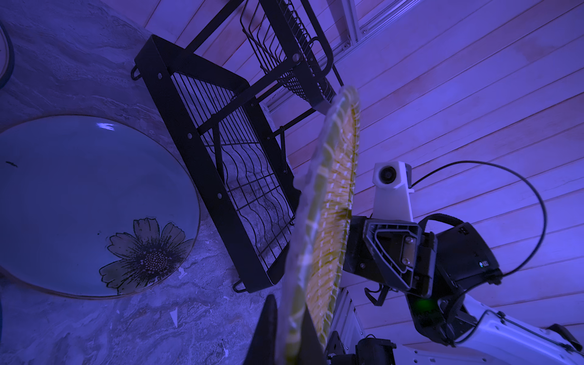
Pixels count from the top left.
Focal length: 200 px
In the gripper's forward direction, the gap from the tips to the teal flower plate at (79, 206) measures 12.7 cm.
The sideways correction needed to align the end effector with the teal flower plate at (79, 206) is 21.6 cm to the left.
